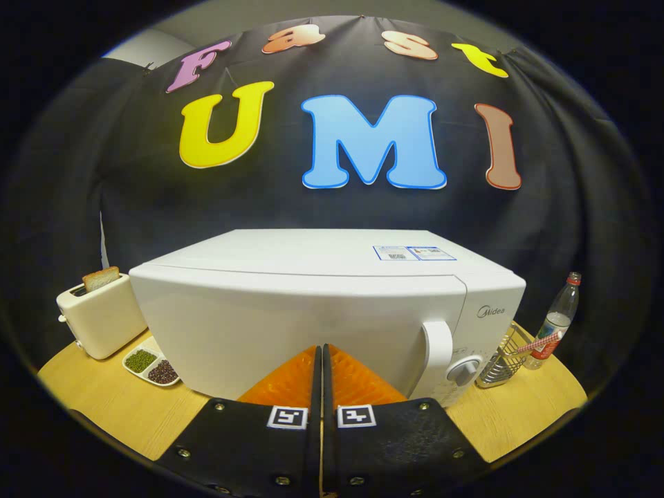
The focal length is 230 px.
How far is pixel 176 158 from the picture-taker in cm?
50.4

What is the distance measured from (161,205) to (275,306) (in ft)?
2.10

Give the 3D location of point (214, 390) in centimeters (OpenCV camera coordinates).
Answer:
(-14.7, 20.3, 20.2)

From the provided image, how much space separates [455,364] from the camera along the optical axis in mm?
163

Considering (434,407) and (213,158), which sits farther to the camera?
(213,158)

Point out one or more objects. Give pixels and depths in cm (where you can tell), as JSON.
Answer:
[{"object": "white microwave", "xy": [319, 304], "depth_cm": 14.5}, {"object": "white two-part dish", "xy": [151, 365], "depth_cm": 25.4}, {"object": "wire rack", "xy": [504, 360]}, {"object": "clear bottle", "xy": [557, 321]}, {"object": "cream toaster", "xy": [101, 315]}, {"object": "round knob", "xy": [463, 371], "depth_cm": 16.2}]

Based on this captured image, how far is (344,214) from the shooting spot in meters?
0.53

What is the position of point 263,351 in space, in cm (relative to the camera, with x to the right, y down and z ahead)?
(-5.6, 9.7, 16.4)

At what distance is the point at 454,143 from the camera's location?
449 millimetres

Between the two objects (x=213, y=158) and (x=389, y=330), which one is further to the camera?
(x=213, y=158)

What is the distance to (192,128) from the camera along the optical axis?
489 millimetres

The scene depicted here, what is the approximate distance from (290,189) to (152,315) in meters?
0.44

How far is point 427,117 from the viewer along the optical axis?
44.2cm

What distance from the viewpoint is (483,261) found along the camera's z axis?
0.635 ft

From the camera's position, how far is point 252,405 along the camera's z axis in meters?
0.06

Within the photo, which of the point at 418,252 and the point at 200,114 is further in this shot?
the point at 200,114

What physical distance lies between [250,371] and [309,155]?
511 mm

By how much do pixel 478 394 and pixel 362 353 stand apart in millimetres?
276
